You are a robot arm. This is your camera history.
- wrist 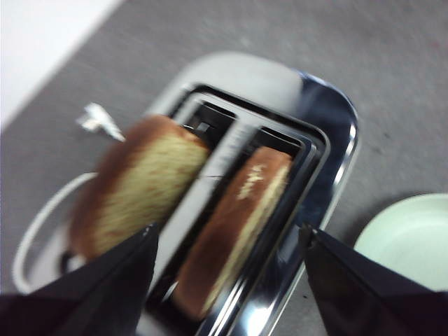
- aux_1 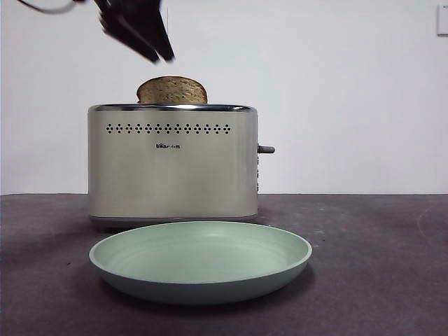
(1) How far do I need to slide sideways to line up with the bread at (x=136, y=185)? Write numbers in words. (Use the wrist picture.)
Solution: Six centimetres left.
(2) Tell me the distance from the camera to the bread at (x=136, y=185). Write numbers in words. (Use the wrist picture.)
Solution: Twenty-one centimetres.
